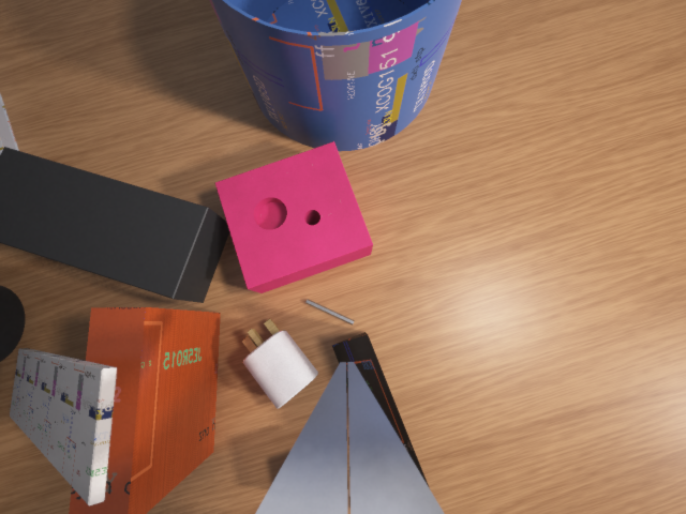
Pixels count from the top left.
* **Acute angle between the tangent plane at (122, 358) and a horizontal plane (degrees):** 0
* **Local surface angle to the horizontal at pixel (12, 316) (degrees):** 87
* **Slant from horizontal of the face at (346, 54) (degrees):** 90
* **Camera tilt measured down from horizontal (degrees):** 80
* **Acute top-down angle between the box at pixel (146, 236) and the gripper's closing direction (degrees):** 18
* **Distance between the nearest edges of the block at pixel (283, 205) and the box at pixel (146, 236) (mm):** 7
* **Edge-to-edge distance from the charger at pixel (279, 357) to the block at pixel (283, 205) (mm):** 23
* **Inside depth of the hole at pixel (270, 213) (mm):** 11
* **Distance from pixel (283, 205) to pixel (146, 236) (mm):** 103
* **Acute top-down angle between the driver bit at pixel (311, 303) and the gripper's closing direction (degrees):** 25
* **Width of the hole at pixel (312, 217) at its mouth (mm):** 12
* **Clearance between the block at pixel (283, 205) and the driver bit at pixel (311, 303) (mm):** 18
